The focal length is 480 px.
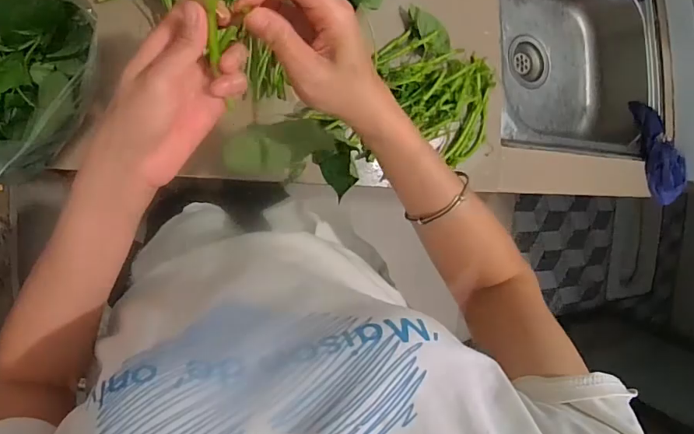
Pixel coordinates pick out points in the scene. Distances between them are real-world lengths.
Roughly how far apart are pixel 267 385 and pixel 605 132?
0.938 meters

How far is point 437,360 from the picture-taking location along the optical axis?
24.1cm

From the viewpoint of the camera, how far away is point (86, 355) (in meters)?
0.295

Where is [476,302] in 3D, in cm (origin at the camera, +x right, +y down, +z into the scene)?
(11.5, 7.6, 40.6)

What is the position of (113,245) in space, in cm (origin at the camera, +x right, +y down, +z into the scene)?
(-15.1, 2.1, 28.7)

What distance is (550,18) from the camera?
883 mm

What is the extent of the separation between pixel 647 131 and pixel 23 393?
100.0cm

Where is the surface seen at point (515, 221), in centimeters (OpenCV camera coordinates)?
(61.0, 2.8, 165.7)

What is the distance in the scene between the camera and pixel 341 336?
0.251 metres

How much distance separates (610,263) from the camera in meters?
2.038

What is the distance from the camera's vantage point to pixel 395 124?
338 mm

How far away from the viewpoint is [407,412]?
21.6 cm

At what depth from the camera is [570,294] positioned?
197.4 centimetres

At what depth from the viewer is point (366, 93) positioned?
314 millimetres
